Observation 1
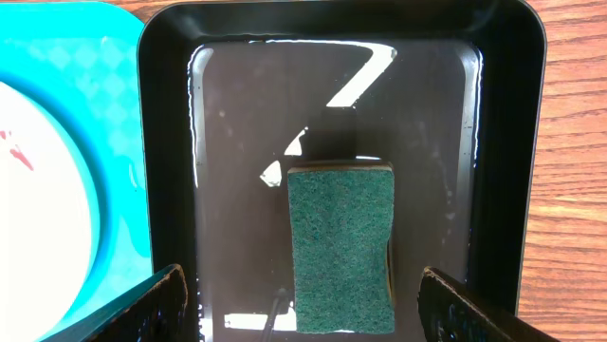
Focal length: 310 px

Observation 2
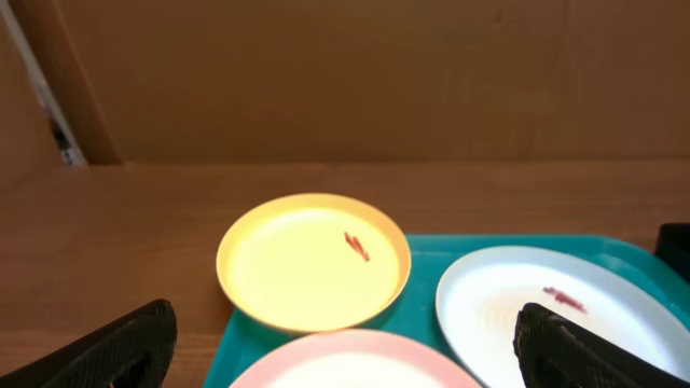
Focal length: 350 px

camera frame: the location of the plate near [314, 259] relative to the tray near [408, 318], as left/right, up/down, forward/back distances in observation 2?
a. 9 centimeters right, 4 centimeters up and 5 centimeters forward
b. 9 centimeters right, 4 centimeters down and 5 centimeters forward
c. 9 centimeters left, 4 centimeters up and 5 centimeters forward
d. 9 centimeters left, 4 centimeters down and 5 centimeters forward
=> c
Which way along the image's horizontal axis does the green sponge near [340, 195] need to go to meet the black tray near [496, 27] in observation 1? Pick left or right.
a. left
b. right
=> b
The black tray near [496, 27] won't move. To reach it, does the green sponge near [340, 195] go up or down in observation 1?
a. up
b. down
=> a
